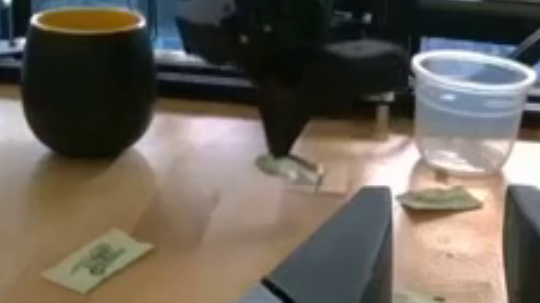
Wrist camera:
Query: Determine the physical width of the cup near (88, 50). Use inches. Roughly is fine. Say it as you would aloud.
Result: four inches
